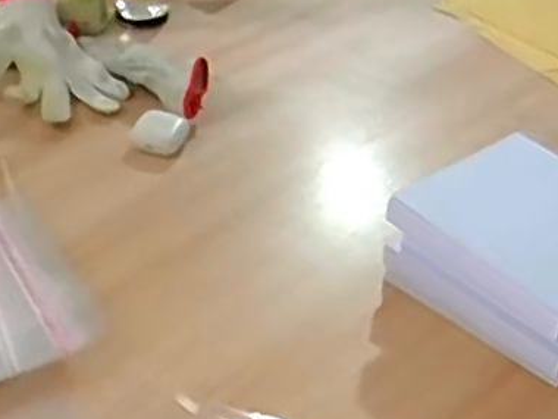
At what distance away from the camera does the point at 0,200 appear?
0.719 meters

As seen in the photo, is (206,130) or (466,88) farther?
(466,88)

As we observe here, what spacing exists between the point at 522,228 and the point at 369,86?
32.7cm

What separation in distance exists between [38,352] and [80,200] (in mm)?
180

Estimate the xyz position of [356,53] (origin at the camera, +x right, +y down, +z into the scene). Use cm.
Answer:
(8.3, -17.2, 96.6)

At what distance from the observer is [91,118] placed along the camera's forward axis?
2.732ft

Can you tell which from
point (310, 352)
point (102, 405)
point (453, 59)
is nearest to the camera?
point (102, 405)

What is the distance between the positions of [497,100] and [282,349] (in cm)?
42.6

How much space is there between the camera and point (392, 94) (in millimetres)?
913

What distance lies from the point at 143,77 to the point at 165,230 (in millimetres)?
210

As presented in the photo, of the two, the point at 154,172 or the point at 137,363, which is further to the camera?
the point at 154,172

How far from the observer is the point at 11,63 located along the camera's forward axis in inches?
34.02

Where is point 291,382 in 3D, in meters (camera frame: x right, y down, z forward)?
(0.007, 0.120, 0.611)

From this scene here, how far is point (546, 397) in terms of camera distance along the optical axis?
638 millimetres

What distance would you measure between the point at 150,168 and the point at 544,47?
50.5 centimetres

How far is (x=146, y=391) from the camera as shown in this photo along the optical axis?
0.585m

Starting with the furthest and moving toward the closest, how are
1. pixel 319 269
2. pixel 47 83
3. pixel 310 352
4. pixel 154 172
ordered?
pixel 47 83 > pixel 154 172 > pixel 319 269 > pixel 310 352

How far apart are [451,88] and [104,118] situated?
36.9cm

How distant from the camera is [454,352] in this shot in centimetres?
66.1

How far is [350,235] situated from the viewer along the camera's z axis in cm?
73.3

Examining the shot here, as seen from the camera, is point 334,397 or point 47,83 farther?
point 47,83

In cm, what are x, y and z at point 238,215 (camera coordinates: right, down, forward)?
(-3.6, 0.5, 74.5)

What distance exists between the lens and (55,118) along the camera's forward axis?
32.10 inches
